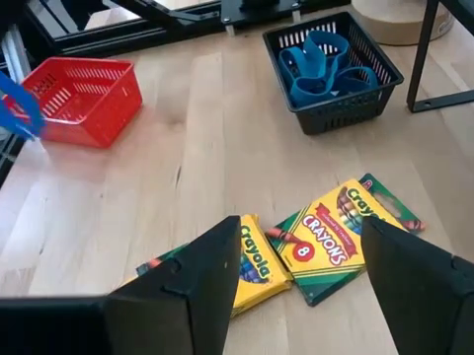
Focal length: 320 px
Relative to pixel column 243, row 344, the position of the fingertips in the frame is higher.
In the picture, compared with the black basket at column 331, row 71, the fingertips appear lower.
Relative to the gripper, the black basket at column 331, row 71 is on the right.
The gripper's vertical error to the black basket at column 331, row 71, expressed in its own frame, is 3.9 centimeters up.
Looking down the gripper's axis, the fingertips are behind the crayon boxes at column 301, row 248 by 13.0 centimeters.
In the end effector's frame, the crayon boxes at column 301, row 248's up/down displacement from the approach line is 9.2 centimeters down.
